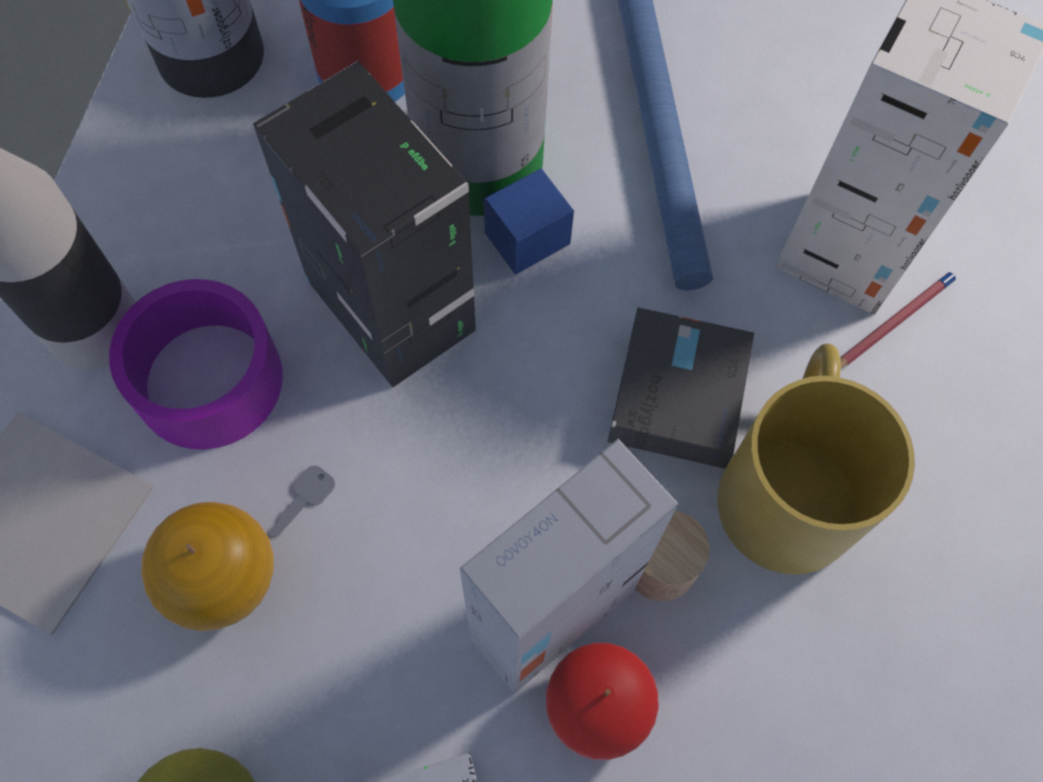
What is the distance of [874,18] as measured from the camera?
79.5cm

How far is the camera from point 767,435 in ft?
2.123

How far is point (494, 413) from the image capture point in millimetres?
672

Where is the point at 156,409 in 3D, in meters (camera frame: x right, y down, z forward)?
(-0.207, 0.011, 0.618)

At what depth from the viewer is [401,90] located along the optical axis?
75.6cm

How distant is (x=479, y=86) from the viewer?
60.2 centimetres

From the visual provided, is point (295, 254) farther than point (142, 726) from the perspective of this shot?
Yes

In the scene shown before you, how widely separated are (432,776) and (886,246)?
39.2 centimetres

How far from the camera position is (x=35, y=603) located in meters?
0.619

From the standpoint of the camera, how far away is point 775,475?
0.654m

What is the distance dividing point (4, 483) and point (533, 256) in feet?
1.146

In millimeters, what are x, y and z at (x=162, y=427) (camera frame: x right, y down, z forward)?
(-208, 21, 630)

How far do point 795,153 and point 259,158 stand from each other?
36.8cm

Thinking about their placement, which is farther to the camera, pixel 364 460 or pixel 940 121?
pixel 364 460

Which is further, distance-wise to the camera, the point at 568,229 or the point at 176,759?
the point at 568,229

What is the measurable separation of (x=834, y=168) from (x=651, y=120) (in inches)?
6.49

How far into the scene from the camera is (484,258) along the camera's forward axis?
0.713 meters
